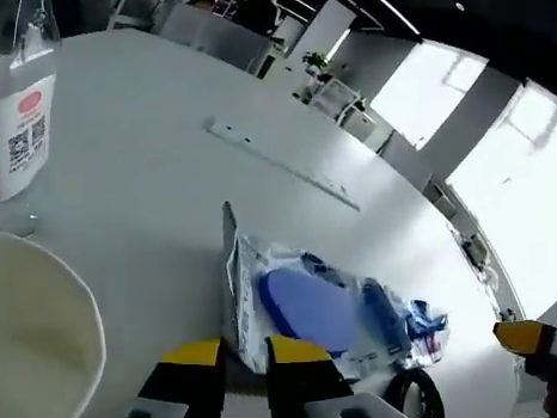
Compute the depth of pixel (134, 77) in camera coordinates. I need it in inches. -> Close to 13.5 in.
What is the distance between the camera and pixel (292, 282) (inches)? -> I'd estimate 7.6 in.
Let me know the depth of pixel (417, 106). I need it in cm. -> 308.4 cm or so.
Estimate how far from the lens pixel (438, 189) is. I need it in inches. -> I'd estimate 78.5 in.
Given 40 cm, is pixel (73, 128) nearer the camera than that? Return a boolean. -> true
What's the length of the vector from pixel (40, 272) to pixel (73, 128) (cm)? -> Around 17.1 cm.
